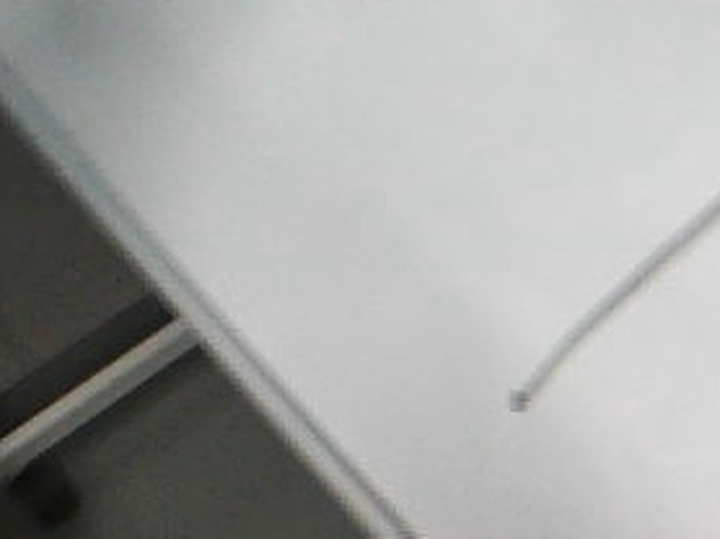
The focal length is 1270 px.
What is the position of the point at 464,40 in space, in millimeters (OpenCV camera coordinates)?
(34, -73, 412)

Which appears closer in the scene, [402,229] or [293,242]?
[402,229]

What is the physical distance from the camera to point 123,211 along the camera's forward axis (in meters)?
0.57

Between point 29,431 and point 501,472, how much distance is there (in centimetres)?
89.1

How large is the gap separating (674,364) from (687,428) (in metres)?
0.02

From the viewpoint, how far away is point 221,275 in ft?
1.74

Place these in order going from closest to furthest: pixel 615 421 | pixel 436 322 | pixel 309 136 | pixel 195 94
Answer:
pixel 615 421 → pixel 436 322 → pixel 309 136 → pixel 195 94

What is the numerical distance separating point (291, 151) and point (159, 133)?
0.08m

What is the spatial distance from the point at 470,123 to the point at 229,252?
146 mm

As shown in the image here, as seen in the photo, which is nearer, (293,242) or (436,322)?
(436,322)

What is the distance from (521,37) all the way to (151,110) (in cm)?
20.6

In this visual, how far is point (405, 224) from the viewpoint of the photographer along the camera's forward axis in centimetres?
44.7

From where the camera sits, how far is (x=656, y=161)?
36.4 centimetres

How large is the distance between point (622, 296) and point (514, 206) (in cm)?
4.9

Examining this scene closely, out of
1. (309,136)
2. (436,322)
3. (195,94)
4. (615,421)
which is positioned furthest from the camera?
(195,94)

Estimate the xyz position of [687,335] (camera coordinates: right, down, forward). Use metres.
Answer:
(0.096, 0.019, 0.365)

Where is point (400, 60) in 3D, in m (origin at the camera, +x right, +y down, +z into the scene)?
(0.014, -0.070, 0.436)

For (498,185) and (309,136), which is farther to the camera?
(309,136)

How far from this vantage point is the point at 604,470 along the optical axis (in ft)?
1.30

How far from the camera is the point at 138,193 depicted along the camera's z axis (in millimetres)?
566

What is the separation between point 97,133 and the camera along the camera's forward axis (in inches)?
22.95

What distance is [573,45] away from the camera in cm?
38.0

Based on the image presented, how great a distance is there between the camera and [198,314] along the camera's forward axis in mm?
542
